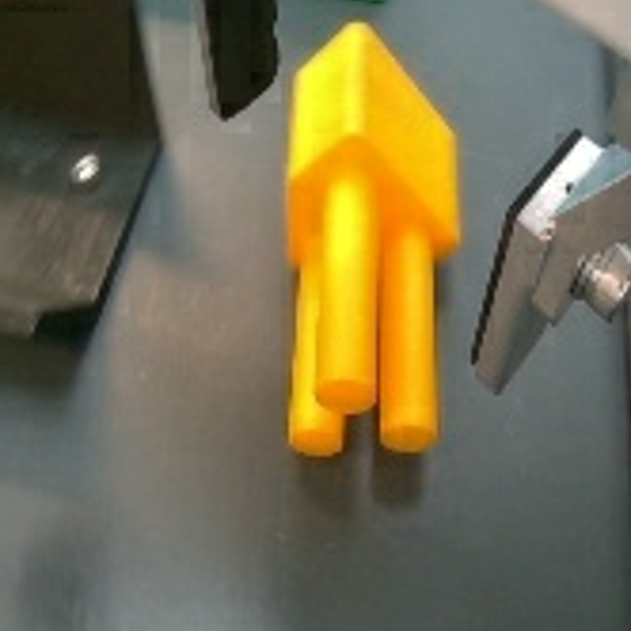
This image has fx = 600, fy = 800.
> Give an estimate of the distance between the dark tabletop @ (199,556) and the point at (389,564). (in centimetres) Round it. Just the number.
6
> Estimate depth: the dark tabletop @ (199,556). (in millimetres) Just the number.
196
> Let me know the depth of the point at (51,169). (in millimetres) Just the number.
261
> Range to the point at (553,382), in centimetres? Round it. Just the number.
22
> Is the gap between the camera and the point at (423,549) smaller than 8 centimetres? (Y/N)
N
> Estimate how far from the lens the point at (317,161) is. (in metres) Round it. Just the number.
0.20
